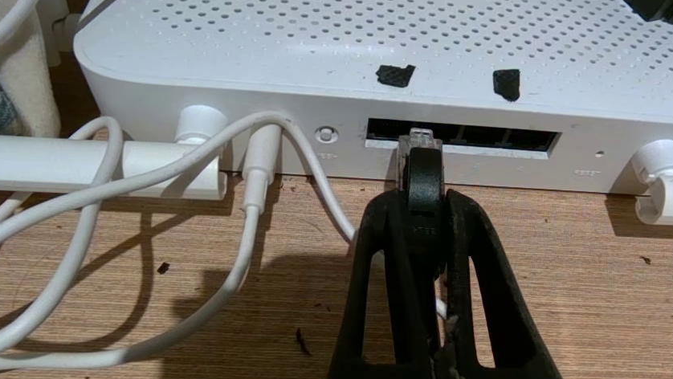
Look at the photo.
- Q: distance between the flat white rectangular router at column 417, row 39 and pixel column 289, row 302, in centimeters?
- Straight line: 8 centimeters.
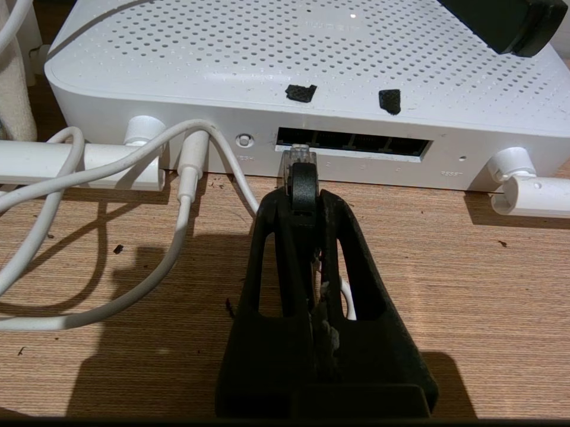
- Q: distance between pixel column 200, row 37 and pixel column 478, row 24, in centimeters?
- Straight line: 11 centimeters.
